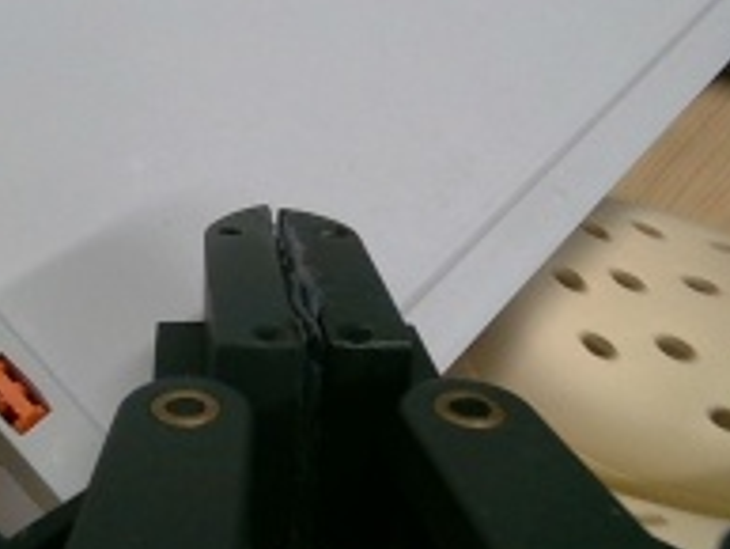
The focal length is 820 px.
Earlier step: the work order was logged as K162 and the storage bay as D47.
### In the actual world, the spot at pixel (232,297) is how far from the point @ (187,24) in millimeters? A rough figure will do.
67 millimetres.

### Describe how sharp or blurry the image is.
Slightly blurry and low resolution

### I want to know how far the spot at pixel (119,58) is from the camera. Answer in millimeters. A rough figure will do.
124 millimetres.

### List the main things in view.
Black gripper, white flat surface, cream item with holes, orange object, wood-look surface

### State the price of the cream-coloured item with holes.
Can't tell from the photo

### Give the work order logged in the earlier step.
The work order was logged as K162.

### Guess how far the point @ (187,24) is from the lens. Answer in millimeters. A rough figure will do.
132 millimetres.

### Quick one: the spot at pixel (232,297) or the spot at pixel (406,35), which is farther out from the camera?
The spot at pixel (406,35).

